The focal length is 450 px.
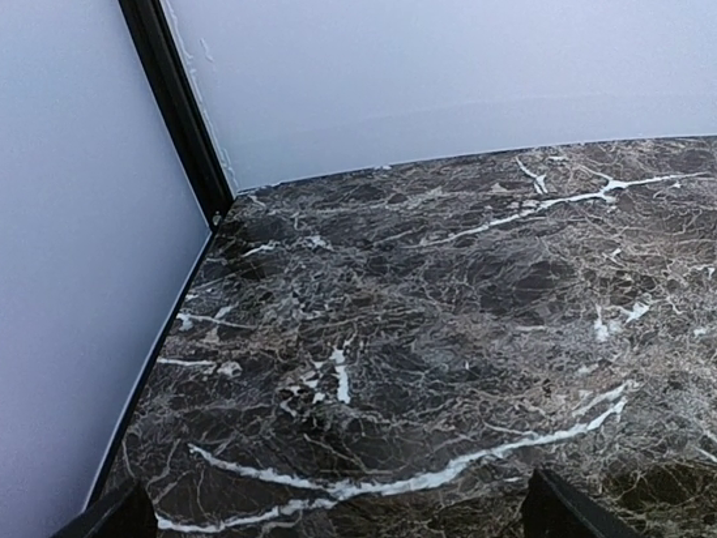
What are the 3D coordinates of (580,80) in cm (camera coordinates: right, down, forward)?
(22.6, -18.9, 38.8)

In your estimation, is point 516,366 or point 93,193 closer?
point 516,366

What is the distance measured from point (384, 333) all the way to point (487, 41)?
0.982 feet

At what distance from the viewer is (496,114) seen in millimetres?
420

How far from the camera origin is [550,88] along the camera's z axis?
398 mm

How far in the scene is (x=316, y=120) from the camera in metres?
0.44

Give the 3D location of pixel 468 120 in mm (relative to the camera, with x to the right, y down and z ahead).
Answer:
(112, -149, 428)

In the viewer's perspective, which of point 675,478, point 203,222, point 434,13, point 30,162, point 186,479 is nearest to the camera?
point 675,478

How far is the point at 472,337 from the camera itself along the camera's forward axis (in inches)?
9.63

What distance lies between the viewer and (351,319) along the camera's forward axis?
10.87 inches

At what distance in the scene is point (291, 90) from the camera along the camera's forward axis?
421mm

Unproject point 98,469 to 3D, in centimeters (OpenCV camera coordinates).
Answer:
(-18.0, 14.2, 25.6)

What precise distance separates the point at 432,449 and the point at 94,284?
25.9 centimetres

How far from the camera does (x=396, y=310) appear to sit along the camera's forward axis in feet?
0.90

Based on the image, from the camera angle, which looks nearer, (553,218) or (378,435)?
(378,435)

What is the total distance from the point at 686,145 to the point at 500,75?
0.21m

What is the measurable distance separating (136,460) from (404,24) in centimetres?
40.8

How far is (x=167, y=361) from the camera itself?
0.28 meters

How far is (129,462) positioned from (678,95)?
589 millimetres

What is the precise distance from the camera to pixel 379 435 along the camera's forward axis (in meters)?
0.21

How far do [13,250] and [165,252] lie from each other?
18.1cm

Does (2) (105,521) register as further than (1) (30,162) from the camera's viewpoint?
No

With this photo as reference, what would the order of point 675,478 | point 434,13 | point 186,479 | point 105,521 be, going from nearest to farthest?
point 105,521 → point 675,478 → point 186,479 → point 434,13
